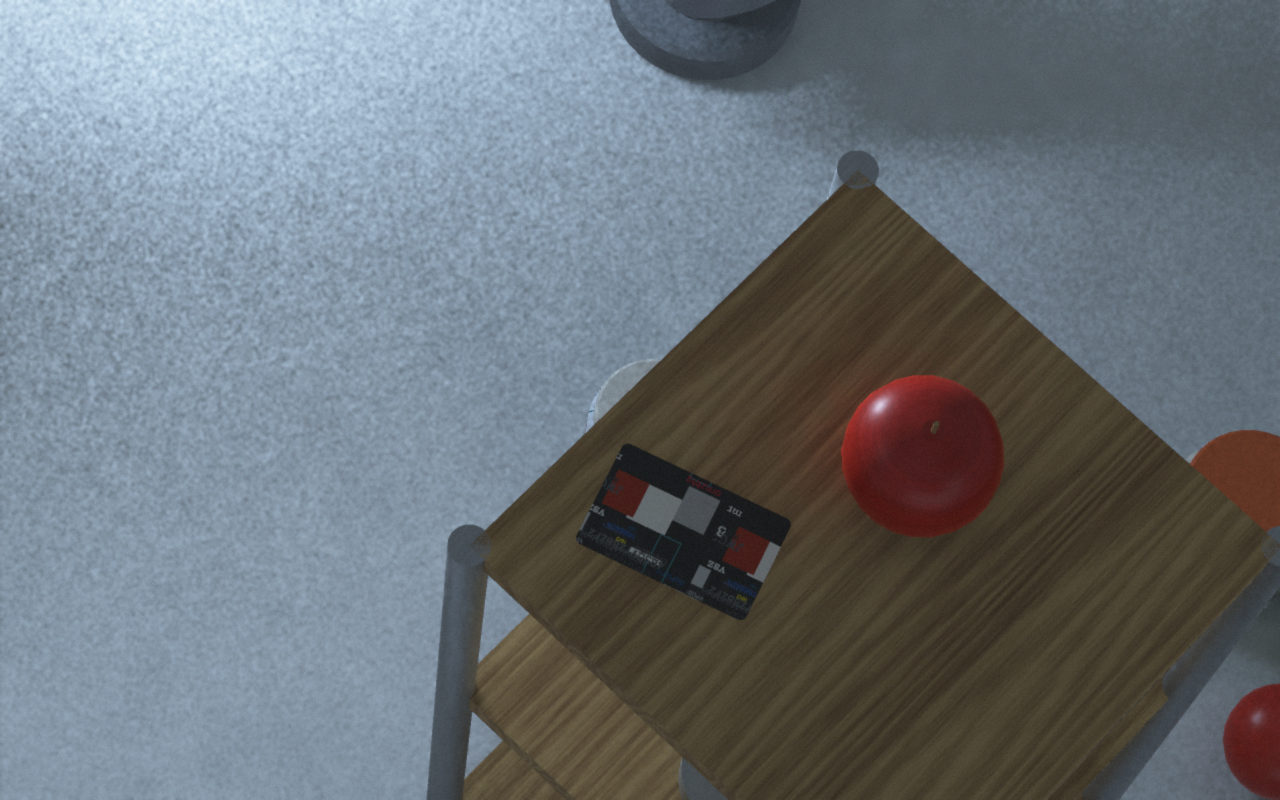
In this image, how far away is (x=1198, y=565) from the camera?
1.786 meters

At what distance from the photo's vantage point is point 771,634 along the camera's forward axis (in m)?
1.759

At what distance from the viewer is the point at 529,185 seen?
2350mm

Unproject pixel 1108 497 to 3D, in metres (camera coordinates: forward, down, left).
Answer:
(1.794, 0.045, -0.217)

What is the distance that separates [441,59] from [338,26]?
0.219ft

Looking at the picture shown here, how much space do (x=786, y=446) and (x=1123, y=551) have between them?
162 mm

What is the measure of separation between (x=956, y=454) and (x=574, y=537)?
180 mm

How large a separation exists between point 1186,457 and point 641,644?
0.658 m

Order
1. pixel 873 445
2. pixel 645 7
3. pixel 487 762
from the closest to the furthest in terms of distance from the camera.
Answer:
1. pixel 873 445
2. pixel 487 762
3. pixel 645 7

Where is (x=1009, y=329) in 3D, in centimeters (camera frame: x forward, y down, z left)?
(182.0, -3.3, -17.3)

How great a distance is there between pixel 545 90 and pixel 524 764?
43.0 centimetres

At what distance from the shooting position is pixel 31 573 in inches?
88.31

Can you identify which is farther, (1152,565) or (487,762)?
(487,762)

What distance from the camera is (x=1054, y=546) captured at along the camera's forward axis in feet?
5.853

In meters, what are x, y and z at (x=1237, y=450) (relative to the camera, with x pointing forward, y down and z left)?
(2.206, 0.029, -0.340)

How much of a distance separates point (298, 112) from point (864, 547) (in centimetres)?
70.0

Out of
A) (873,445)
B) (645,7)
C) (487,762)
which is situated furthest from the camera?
(645,7)

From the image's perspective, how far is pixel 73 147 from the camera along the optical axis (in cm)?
233.7

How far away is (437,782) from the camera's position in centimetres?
213.0

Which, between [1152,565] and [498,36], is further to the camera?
[498,36]

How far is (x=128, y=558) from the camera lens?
2250 millimetres

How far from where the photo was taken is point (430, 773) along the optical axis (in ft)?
6.990
